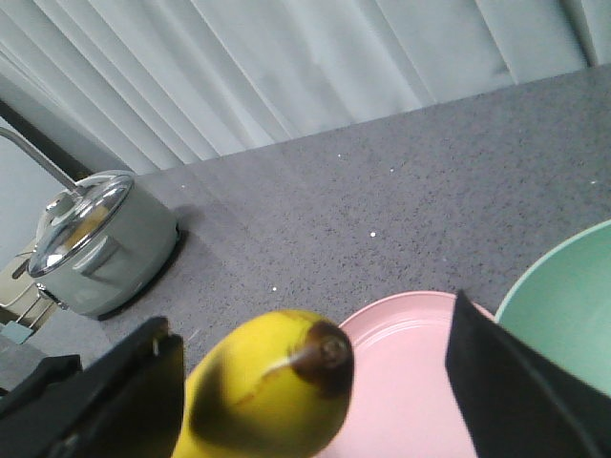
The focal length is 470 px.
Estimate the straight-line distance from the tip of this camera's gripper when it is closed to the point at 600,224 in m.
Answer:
0.244

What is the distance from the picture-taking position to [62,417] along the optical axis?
0.236 ft

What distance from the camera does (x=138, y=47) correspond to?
36.69 inches

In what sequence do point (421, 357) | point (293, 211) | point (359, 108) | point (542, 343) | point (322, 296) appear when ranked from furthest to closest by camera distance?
point (359, 108)
point (293, 211)
point (322, 296)
point (421, 357)
point (542, 343)

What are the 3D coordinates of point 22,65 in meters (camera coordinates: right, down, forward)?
(-0.738, -0.402, 1.249)

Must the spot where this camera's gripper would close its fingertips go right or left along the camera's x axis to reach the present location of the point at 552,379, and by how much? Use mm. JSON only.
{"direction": "right", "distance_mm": 39}

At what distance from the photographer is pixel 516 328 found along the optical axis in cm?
28.3

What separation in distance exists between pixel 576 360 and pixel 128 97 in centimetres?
106.8

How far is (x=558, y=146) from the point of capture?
1.624 ft

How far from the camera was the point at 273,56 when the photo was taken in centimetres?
77.7

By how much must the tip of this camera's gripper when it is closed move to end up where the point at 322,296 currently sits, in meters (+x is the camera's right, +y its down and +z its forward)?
(0.020, 0.059, 0.428)

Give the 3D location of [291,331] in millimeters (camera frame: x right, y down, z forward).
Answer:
(-3, 27, 113)

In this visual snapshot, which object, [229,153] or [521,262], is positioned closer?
[521,262]

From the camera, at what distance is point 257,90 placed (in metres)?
0.859

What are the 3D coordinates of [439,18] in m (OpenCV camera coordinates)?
(0.172, -0.250, 0.594)

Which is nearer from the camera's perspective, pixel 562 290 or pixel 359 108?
pixel 562 290

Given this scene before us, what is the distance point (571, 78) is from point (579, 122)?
0.296ft

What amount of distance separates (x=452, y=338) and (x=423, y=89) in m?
0.637

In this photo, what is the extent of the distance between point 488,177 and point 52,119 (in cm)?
146.0

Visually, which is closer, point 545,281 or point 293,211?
point 545,281

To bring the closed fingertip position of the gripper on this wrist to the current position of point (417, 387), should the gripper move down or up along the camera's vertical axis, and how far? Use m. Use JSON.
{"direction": "down", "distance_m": 0.106}

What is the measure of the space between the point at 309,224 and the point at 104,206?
0.394m

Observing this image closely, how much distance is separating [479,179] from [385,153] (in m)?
0.186

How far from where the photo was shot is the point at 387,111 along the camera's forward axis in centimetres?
76.1

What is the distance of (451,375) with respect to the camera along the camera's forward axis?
0.370 ft

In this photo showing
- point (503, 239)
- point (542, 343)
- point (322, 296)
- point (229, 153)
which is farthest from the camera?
point (229, 153)

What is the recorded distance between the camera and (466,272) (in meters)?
0.446
